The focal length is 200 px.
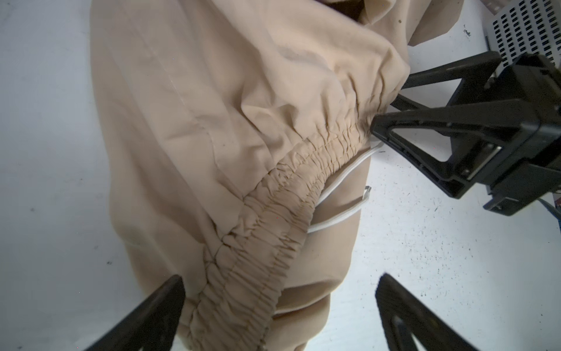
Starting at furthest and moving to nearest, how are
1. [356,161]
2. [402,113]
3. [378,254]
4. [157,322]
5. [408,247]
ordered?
1. [408,247]
2. [378,254]
3. [356,161]
4. [402,113]
5. [157,322]

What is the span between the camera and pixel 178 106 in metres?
0.105

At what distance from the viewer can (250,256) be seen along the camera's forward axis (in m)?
0.106

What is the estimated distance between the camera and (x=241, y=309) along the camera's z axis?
0.099 metres

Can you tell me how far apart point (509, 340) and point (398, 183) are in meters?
0.293

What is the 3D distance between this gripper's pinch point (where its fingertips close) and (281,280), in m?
0.013

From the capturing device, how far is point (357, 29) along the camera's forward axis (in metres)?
0.133

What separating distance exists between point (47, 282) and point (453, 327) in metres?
0.374

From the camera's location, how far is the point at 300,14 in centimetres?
11.8

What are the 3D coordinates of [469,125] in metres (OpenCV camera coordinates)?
(0.117, -0.026, 0.122)

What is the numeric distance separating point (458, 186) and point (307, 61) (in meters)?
0.137

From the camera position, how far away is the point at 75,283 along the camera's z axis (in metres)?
0.105

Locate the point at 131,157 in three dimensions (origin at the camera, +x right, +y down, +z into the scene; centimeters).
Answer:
(-8.4, -0.7, 11.2)

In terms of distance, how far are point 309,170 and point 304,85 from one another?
0.053 meters

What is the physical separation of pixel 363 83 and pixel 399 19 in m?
0.049

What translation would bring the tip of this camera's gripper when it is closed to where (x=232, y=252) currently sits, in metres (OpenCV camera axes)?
(-0.024, -0.010, 0.012)

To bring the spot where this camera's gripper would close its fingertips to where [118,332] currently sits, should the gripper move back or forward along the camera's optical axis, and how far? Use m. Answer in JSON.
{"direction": "back", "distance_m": 0.032}

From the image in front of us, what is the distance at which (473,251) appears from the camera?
11.11 inches

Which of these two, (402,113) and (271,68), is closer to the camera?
(271,68)

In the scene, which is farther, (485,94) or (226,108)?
(485,94)

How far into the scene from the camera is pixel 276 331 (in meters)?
0.119

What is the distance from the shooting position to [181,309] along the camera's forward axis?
9.3 centimetres

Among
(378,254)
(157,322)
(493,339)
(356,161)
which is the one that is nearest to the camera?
(157,322)

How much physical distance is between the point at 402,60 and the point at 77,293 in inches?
10.01

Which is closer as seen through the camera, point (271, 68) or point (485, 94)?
point (271, 68)

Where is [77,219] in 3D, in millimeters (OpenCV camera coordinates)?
(-112, 25, 110)

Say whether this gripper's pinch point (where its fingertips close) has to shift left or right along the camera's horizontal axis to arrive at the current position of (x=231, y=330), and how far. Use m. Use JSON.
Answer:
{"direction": "left", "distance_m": 0.022}
